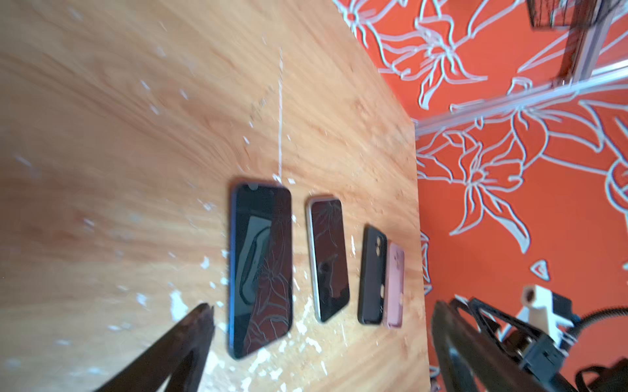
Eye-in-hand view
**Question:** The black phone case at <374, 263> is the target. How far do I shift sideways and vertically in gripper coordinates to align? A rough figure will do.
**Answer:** right by 0.10 m, down by 0.20 m

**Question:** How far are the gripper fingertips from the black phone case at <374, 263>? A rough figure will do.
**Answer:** approximately 0.33 m

